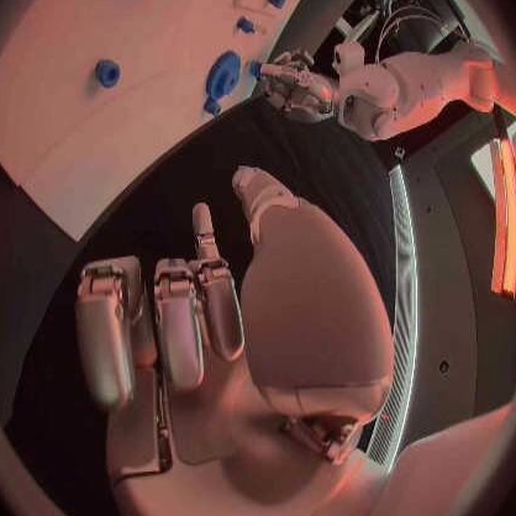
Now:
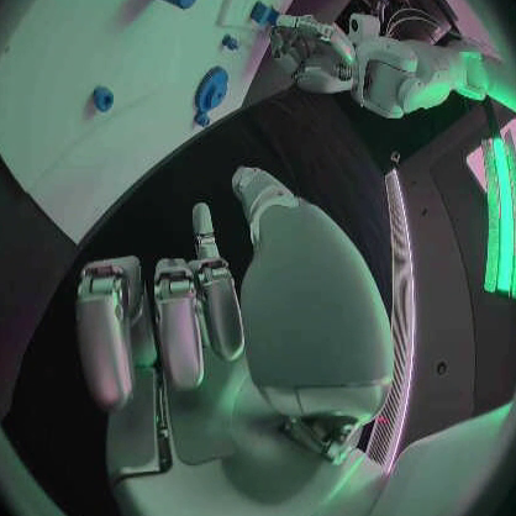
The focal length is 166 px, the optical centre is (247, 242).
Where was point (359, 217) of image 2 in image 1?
[364, 213]
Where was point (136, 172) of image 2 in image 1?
[142, 161]
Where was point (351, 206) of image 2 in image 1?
[355, 202]
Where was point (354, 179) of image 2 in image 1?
[359, 174]
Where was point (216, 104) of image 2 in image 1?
[228, 91]
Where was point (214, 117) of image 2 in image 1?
[224, 106]
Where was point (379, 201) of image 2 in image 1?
[383, 197]
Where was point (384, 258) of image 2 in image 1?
[388, 254]
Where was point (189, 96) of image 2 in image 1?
[200, 81]
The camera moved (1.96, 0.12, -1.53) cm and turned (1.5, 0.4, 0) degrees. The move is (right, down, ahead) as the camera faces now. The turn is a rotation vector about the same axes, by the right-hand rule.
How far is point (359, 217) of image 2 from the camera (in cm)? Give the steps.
Same point in image 1: (364, 213)
Lens distortion: too large to triangulate
Depth by eye ≈ 114.1 cm
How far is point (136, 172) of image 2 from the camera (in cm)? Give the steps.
Same point in image 1: (142, 161)
Lens distortion: too large to triangulate
Depth by eye ≈ 19.0 cm
